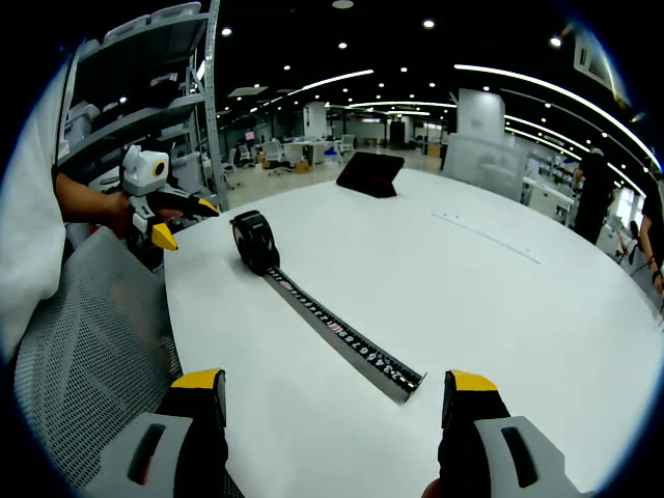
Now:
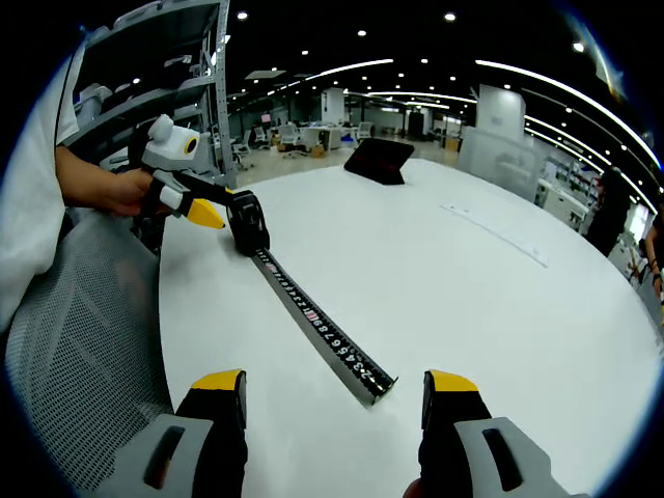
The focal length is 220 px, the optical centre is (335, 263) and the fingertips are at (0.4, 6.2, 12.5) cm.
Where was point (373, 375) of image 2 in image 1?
[402, 375]
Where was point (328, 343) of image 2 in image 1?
[357, 352]
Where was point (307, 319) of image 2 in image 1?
[332, 331]
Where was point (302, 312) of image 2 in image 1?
[326, 325]
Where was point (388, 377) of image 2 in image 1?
[417, 374]
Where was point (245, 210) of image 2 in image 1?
[255, 229]
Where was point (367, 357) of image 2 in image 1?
[395, 359]
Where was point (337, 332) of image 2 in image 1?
[363, 341]
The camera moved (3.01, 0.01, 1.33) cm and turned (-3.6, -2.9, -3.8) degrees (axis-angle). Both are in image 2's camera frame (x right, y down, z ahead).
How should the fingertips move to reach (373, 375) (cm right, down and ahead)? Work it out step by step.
Match in image 1: (402, 375)
Lens distortion: too large to triangulate
Depth by eye: about 16.0 cm
Right of the camera: about 3.1 cm
Down from the camera: about 9.2 cm
From the fingertips = (right, down, depth) - fingertips = (3.1, 9.2, 16.0) - (0.4, 6.2, 12.5) = (2.7, 3.0, 3.5) cm
If I closed now, would that point be between the fingertips? no
